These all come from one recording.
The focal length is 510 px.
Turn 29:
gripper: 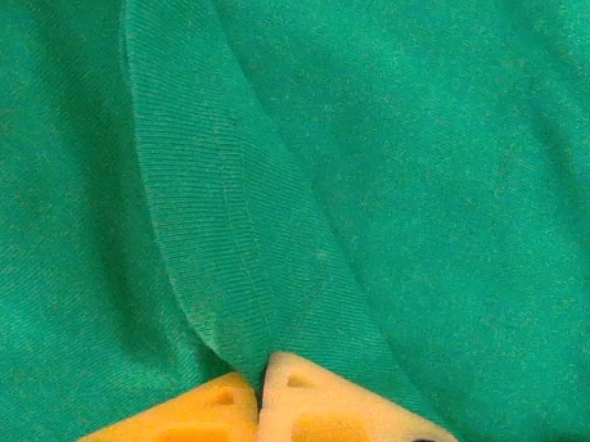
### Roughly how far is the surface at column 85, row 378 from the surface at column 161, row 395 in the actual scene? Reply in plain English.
Roughly 0.6 inches.

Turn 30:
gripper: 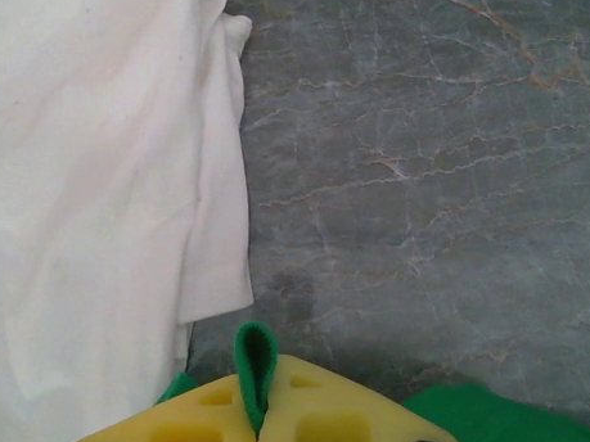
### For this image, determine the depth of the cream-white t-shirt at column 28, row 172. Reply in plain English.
The camera is 8.7 inches from the cream-white t-shirt at column 28, row 172.

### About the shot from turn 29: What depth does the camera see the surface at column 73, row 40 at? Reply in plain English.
The camera is 3.8 inches from the surface at column 73, row 40.

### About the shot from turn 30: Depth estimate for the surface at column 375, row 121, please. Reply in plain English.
It's about 9.9 inches away.

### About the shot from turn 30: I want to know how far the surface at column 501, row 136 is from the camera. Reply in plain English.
About 9.9 inches from the camera.

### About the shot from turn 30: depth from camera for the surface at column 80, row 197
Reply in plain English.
It's roughly 8.6 inches from the lens.

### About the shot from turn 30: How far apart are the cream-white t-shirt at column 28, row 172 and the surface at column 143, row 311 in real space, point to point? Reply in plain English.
That's roughly 3.3 inches.

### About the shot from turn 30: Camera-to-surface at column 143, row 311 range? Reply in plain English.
I'd estimate 8.6 inches.

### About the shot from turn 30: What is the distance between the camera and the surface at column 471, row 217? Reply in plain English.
Around 9.6 inches.

